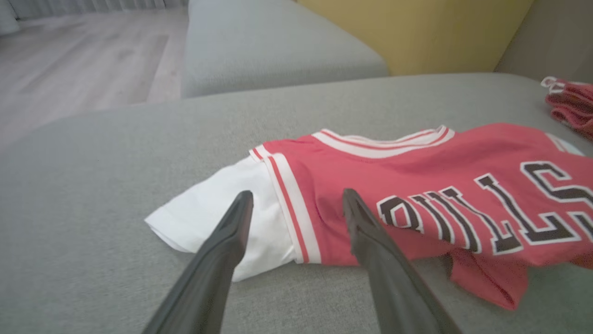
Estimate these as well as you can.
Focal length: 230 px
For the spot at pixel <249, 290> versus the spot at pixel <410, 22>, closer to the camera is the spot at pixel <249, 290>.
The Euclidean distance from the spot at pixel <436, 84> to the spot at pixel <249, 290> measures 46.2 centimeters.
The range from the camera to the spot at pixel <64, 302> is 14.6 centimeters.
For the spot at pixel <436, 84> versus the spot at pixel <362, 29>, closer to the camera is the spot at pixel <436, 84>.
